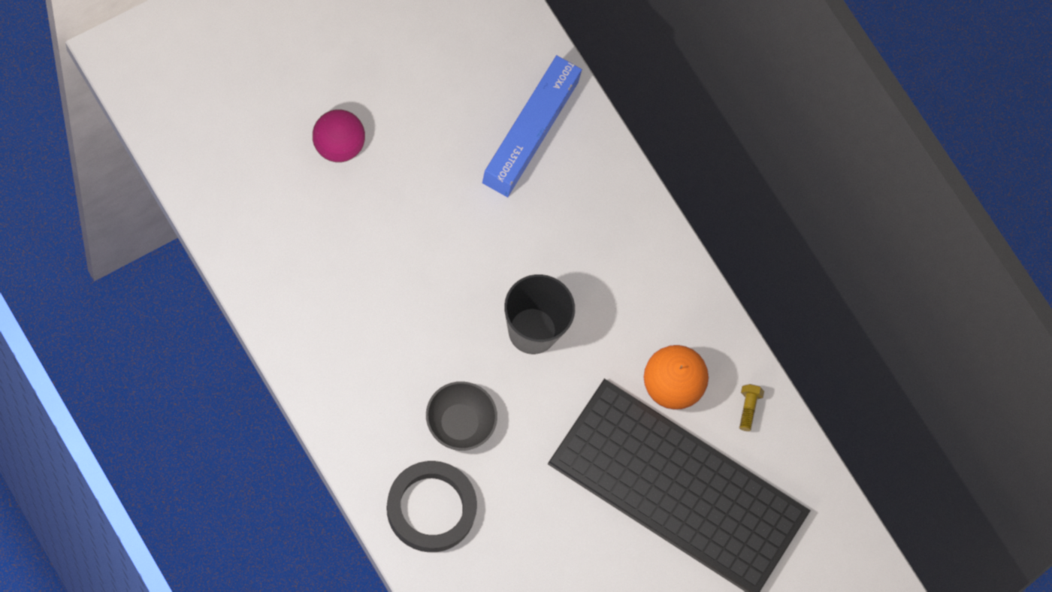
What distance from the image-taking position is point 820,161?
3655mm

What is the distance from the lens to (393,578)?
3429mm

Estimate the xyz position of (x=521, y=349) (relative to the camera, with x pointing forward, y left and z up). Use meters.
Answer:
(3.525, 0.006, -0.066)

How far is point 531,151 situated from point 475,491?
1.433 feet

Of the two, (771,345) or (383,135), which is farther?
(771,345)

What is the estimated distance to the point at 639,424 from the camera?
3504 mm

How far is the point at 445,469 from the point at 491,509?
0.076 meters

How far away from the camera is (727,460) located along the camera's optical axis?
137.82 inches

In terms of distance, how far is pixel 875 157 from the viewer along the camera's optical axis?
11.434 feet

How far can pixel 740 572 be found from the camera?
345.4cm

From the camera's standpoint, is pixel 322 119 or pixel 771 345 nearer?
pixel 322 119

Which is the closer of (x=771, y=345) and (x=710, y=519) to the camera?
(x=710, y=519)

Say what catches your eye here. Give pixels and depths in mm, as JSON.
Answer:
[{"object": "bolt", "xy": [749, 405], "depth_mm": 3519}]

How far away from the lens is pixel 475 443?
3.474 meters

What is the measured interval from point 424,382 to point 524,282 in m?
0.176

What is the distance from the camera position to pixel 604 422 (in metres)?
3.498

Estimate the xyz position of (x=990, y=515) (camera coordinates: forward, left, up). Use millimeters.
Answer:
(3729, -607, -287)

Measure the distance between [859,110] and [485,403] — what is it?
578 millimetres
